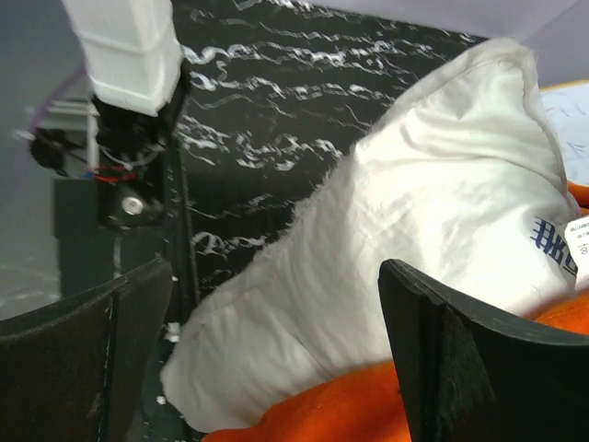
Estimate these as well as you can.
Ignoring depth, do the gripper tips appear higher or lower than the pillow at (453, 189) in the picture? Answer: Lower
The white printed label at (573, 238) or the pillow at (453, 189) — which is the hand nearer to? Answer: The pillow
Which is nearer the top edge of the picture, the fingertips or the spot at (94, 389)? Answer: The fingertips
